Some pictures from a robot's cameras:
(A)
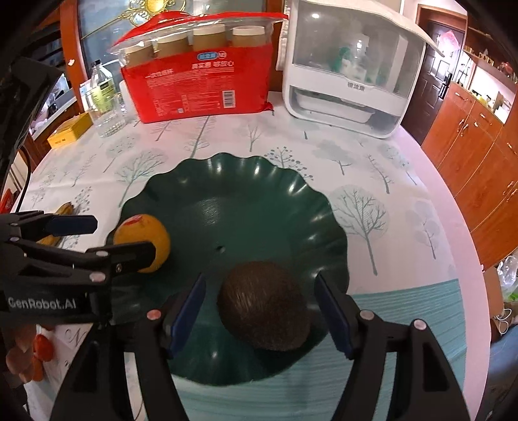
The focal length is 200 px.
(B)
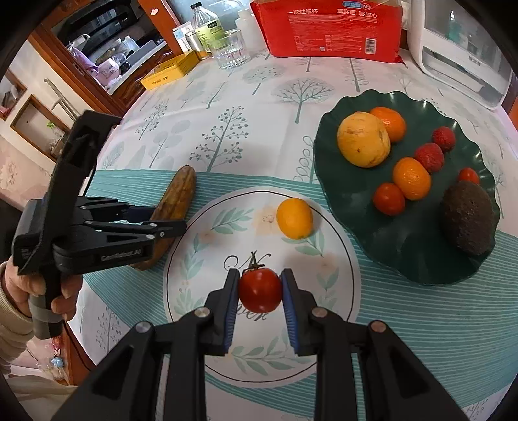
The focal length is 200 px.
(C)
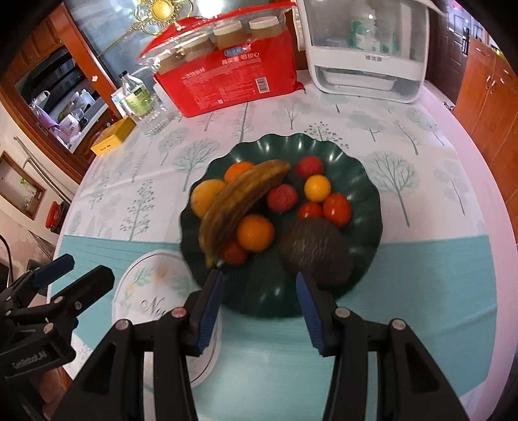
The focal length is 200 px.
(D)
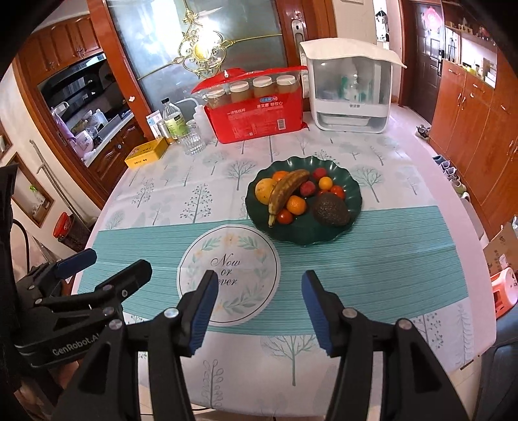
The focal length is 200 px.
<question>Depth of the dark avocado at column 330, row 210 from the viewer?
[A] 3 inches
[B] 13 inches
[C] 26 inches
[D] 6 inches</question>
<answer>[B]</answer>
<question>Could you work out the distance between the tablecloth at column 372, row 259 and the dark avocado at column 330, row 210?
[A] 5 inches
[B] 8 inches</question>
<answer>[A]</answer>
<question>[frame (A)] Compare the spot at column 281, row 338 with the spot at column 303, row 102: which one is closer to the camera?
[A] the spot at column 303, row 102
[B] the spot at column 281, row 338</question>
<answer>[B]</answer>
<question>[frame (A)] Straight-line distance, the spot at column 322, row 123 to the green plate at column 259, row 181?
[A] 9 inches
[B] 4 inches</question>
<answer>[A]</answer>
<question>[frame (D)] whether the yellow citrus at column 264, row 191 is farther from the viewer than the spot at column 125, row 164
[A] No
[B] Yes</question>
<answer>[A]</answer>
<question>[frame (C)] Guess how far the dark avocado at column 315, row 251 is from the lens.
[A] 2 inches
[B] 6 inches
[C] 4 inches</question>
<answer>[B]</answer>
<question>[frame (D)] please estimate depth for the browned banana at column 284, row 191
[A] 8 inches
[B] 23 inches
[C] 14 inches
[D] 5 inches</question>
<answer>[C]</answer>
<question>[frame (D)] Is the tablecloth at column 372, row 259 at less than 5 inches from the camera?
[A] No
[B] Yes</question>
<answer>[A]</answer>
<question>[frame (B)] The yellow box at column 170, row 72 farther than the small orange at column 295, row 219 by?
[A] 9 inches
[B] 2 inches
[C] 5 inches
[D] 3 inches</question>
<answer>[A]</answer>
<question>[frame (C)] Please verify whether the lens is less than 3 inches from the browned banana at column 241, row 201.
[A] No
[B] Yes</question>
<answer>[A]</answer>
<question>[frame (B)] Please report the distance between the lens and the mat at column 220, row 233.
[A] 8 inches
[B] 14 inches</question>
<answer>[A]</answer>
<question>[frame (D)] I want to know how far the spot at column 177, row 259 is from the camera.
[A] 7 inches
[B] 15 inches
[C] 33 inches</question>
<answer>[B]</answer>
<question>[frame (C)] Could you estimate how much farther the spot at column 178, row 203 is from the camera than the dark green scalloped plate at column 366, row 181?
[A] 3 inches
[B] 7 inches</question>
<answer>[A]</answer>
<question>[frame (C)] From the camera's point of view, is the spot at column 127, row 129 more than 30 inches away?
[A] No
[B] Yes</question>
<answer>[A]</answer>
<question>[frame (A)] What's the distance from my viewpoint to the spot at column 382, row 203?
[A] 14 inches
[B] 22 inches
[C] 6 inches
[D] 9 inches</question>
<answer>[D]</answer>
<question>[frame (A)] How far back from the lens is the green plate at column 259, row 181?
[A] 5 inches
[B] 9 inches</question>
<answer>[B]</answer>
